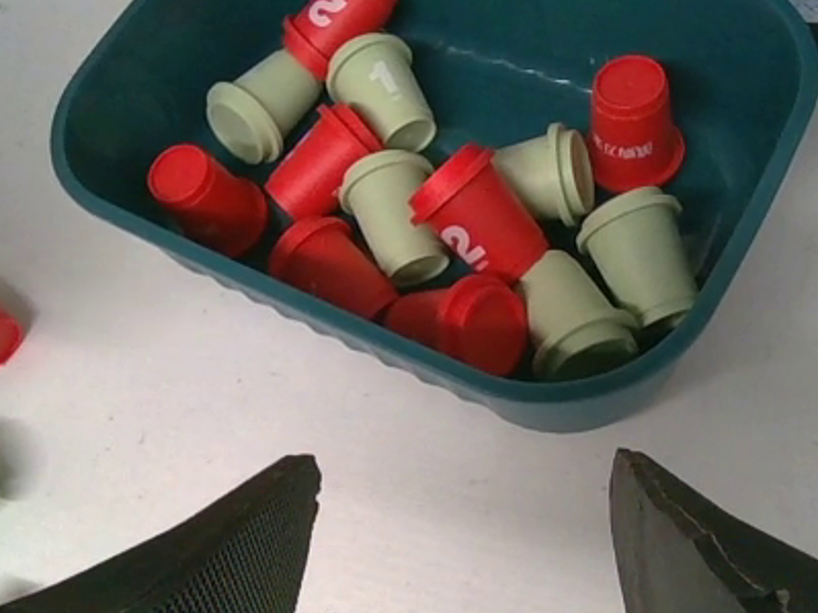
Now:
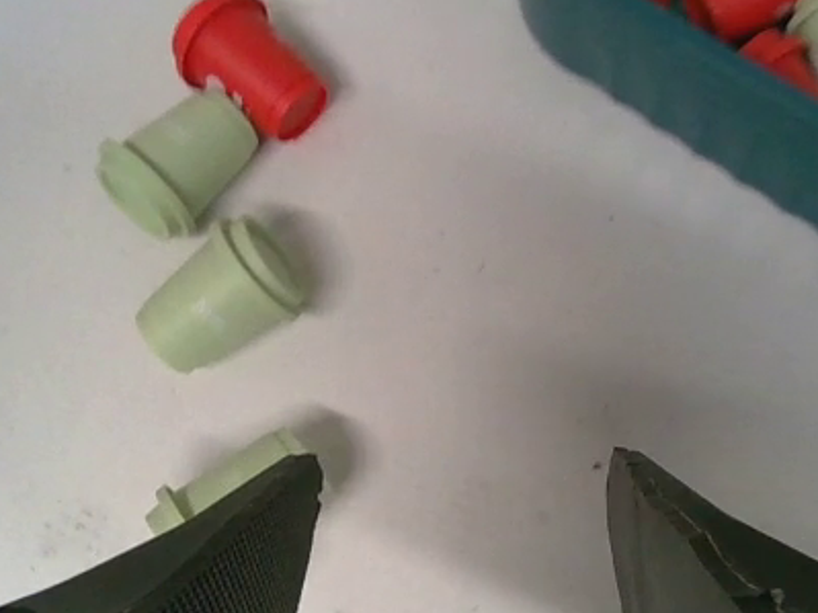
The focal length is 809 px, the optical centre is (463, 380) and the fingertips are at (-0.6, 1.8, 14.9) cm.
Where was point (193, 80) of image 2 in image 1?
out of view
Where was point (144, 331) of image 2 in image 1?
out of view
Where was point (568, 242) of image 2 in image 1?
[205, 405]
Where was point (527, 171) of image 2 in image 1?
[173, 354]
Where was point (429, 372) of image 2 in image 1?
[101, 531]
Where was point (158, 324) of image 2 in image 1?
out of view
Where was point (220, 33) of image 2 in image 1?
out of view
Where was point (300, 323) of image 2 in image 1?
[3, 510]
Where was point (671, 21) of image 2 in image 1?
[189, 244]
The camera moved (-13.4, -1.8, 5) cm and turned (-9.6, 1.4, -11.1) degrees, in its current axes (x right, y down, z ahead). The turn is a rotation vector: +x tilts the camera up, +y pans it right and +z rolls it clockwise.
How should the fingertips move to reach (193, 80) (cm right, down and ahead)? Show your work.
In image 1: out of view, so can't triangulate
Estimated depth ≈ 25.8 cm
Right of the camera = (x − centre x) × depth ÷ focal length = (193 − 463) × 25.8 ÷ 809 = -8.6 cm
Down from the camera = (y − centre y) × depth ÷ focal length = (80 − 380) × 25.8 ÷ 809 = -9.6 cm
Offset = (right, down, depth) − fingertips = (-8.6, -9.6, 25.8) − (-0.6, 1.8, 14.9) = (-8.0, -11.4, 10.9) cm
If I closed now, would that point be between the fingertips? no
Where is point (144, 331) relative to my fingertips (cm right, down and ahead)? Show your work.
In image 1: out of view, so can't triangulate
Estimated depth ≈ 23.3 cm
Right of the camera = (x − centre x) × depth ÷ focal length = (144 − 463) × 23.3 ÷ 809 = -9.2 cm
Down from the camera = (y − centre y) × depth ÷ focal length = (331 − 380) × 23.3 ÷ 809 = -1.4 cm
Offset = (right, down, depth) − fingertips = (-9.2, -1.4, 23.3) − (-0.6, 1.8, 14.9) = (-8.6, -3.2, 8.4) cm
If I closed now, would that point be between the fingertips? no
